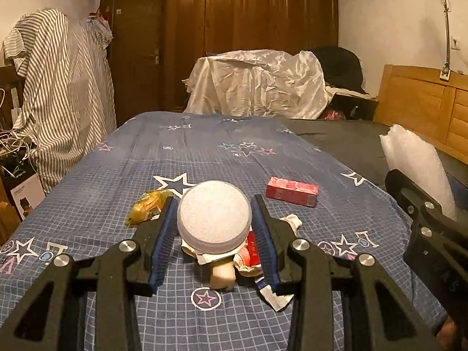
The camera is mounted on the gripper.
Looking at the picture, what's the actual width of the red box @ (292, 191)?
[1] 0.053 m
[2] 0.098 m
[3] 0.029 m
1

What depth would a depth sensor at the camera report for the blue checked bedsheet @ (125, 170)?
[1] 1.640 m
[2] 0.346 m
[3] 0.582 m
[4] 0.977 m
3

How far does the red box @ (292, 191) lie from the point of view of this shot?
[1] 1.754 m
[2] 0.498 m
[3] 0.934 m
[4] 3.293 m
2

